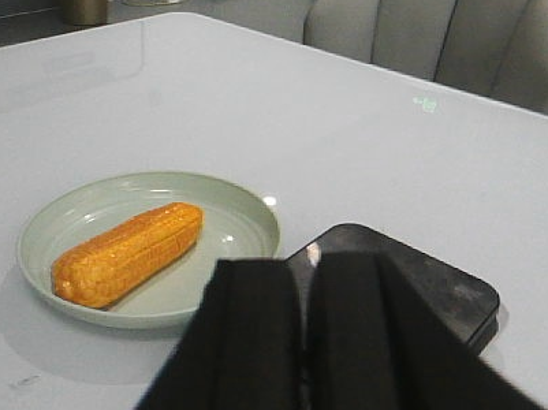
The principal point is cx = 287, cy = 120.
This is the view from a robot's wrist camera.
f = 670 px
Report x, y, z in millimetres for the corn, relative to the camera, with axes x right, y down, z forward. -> (-130, 102, 449)
